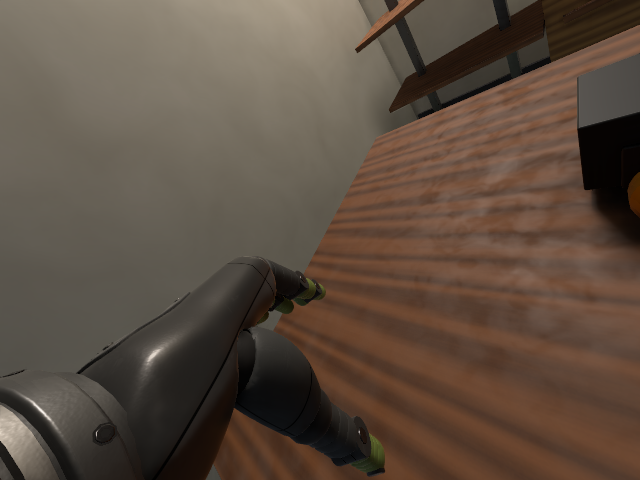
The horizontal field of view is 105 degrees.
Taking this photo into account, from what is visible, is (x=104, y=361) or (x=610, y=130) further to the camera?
(x=610, y=130)

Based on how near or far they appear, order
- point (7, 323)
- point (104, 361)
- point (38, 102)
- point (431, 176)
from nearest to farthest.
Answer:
point (104, 361) < point (431, 176) < point (7, 323) < point (38, 102)

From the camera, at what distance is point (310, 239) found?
1445 millimetres

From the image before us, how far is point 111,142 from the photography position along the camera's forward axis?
87.2 cm

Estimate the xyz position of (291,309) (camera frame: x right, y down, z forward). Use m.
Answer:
(-0.026, 0.063, 0.223)

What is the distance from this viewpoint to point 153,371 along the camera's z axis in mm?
63

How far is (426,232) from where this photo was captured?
1.257 ft

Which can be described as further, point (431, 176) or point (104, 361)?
point (431, 176)

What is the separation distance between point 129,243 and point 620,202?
3.886 feet

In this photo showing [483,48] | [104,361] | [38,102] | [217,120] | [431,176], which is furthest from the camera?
[483,48]

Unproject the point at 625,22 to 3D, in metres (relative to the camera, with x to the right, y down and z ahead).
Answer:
(1.398, -0.996, 1.130)

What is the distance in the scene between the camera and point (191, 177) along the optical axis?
1.038 m

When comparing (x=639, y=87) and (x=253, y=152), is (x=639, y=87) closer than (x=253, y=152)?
Yes

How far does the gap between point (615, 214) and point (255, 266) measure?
34.8 cm

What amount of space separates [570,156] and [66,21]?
1393 millimetres

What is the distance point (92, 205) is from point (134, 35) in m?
0.664

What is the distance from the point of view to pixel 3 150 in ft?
2.341

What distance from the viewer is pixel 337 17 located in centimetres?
167.7

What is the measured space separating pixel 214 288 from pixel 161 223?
1.037 m

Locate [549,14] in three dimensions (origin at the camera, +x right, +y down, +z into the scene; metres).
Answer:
(1.123, -1.103, 1.207)

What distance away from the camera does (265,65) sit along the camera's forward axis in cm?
129.4

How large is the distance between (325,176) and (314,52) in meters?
0.765

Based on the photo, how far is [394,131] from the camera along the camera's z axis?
672 mm
